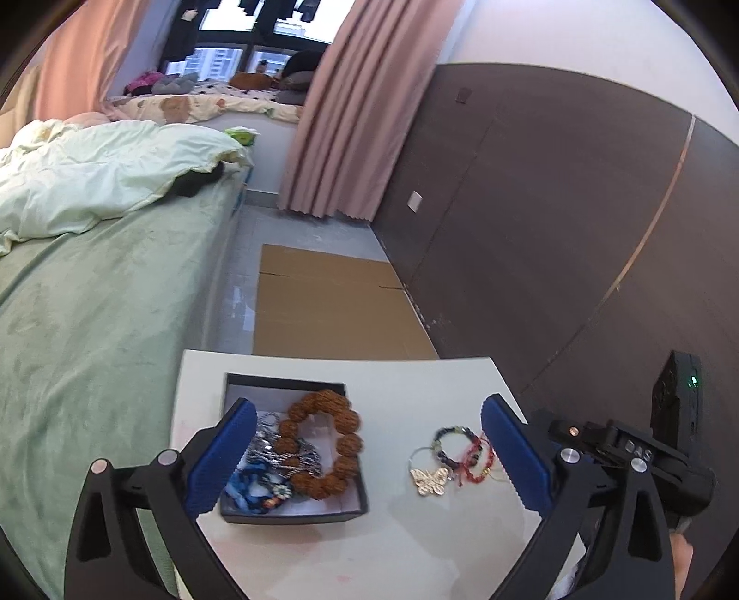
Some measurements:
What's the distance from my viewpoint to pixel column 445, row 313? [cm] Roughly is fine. Approx. 110 centimeters.
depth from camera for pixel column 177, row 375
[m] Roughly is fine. Approx. 0.26 meters.
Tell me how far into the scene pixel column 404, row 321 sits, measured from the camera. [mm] Approx. 1219 millimeters.
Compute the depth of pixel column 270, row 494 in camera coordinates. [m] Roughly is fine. Approx. 0.18 meters.
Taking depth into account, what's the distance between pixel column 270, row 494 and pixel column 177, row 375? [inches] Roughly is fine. Approx. 7 inches.
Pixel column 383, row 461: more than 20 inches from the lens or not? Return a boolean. False
